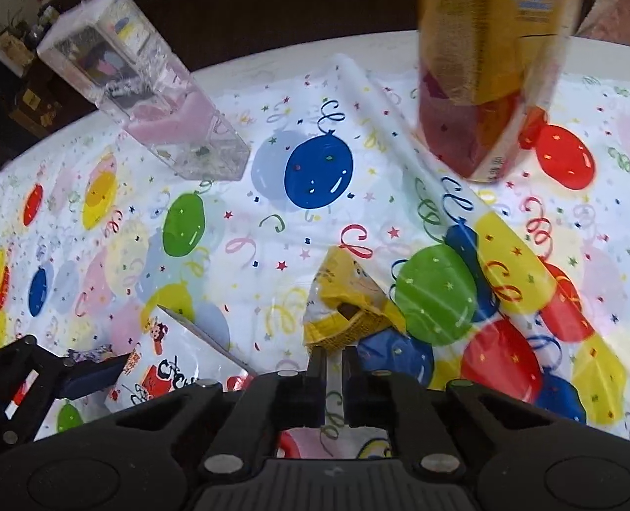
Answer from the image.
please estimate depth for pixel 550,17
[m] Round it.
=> 0.09 m.
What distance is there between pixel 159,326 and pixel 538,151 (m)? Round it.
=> 0.24 m.
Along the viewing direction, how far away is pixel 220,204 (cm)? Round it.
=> 24 cm.
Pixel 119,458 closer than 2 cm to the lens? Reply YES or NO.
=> NO.
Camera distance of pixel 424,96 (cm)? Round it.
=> 17 cm.
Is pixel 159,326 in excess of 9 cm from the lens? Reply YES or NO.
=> YES.
